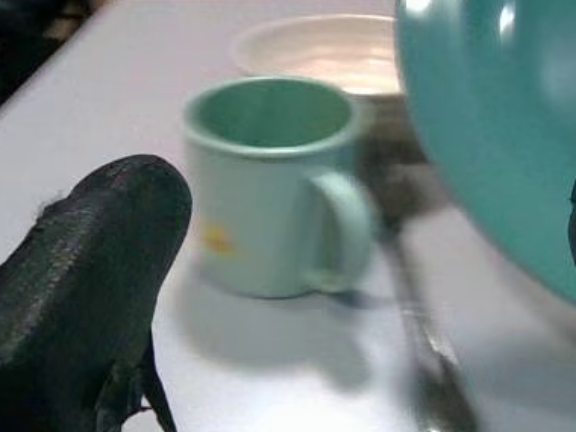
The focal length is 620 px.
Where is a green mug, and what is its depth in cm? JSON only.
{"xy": [285, 219], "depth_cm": 25.5}
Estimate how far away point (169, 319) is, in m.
0.276
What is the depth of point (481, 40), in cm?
23.3
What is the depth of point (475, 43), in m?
0.232
